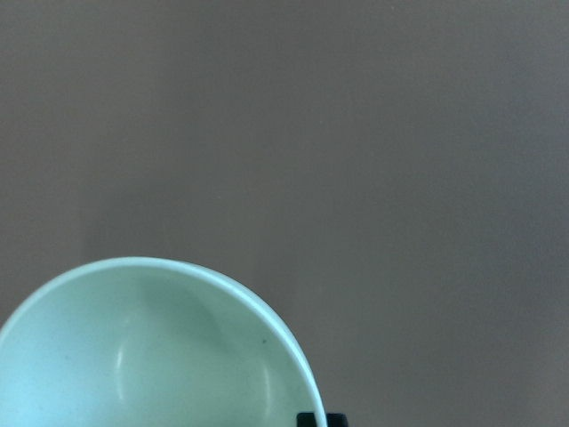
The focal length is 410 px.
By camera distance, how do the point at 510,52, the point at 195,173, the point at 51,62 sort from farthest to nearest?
the point at 51,62 → the point at 195,173 → the point at 510,52

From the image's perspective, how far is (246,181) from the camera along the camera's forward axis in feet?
0.754

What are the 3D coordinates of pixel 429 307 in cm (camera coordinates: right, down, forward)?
(7.2, 4.8, 20.5)

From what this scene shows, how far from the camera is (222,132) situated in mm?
233

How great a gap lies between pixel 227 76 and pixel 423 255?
0.473 feet

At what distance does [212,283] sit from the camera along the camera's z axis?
0.604 feet

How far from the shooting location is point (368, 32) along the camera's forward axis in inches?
8.32

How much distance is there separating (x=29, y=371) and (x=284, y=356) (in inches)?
4.19

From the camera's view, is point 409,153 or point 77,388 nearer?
point 77,388

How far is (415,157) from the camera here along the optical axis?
20.6 cm

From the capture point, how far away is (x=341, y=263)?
217mm

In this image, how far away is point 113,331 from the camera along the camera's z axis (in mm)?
178

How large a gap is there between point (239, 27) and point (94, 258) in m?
0.164

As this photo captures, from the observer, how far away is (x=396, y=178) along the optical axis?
8.22 inches

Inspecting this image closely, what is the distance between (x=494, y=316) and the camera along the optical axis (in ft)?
0.649

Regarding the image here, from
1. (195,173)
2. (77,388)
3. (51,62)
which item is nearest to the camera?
(77,388)

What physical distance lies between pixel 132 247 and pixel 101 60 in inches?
4.60

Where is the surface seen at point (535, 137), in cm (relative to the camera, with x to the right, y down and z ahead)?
(11.7, -3.5, 19.2)

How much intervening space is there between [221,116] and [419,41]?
11.1 cm

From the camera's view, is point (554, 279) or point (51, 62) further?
point (51, 62)

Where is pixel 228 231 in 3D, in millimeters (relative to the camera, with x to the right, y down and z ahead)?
(-33, 11, 233)

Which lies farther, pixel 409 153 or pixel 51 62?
pixel 51 62

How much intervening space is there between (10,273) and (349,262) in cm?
22.7
